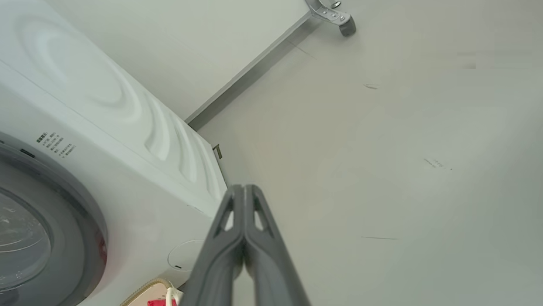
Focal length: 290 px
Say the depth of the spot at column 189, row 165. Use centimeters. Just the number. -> 65.0
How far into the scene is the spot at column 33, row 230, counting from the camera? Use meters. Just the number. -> 0.457
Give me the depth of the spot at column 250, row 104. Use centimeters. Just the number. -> 101.0
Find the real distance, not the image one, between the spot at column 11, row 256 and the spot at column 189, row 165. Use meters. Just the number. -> 0.400
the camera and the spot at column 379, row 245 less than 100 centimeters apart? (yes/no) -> Yes.
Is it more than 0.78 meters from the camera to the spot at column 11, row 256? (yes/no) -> No.
